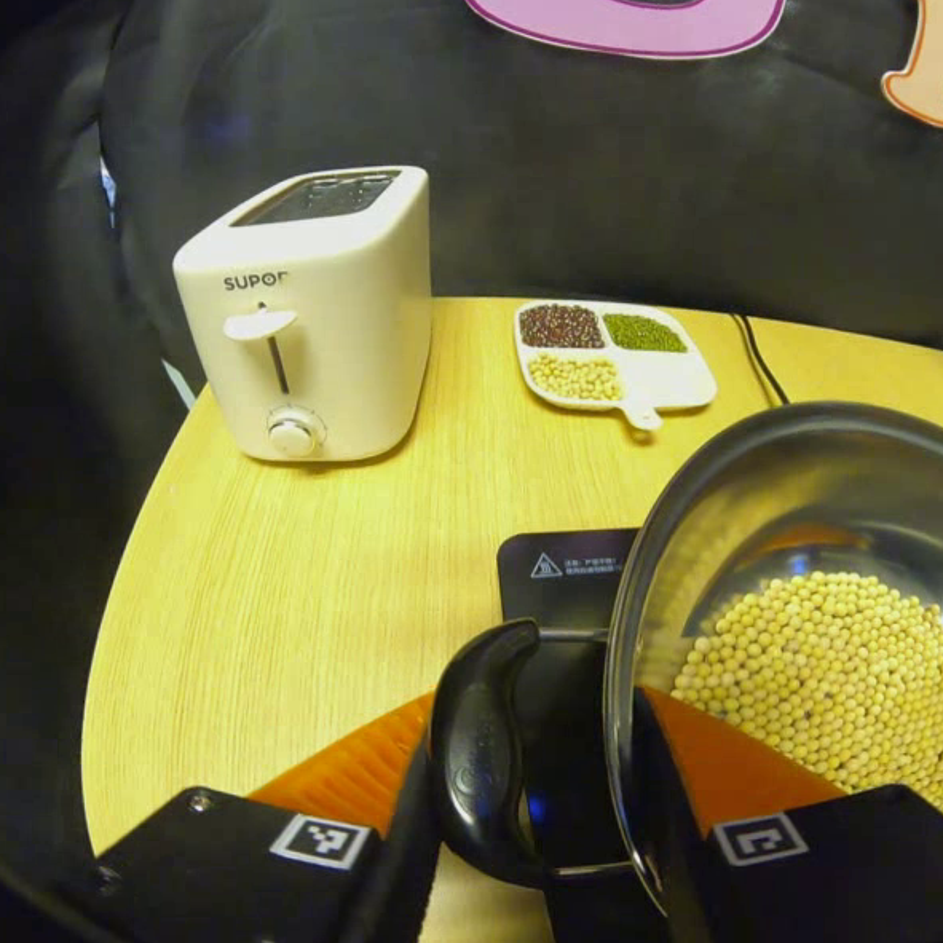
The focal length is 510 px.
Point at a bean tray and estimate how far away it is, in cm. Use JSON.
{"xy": [615, 351], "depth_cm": 40.4}
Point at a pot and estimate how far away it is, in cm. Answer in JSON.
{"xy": [878, 599], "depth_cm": 20.6}
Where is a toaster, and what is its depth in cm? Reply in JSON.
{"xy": [311, 311], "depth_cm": 21.9}
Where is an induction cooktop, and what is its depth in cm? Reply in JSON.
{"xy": [567, 559], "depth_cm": 26.0}
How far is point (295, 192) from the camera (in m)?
0.285
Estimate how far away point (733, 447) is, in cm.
17.4
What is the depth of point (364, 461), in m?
0.312
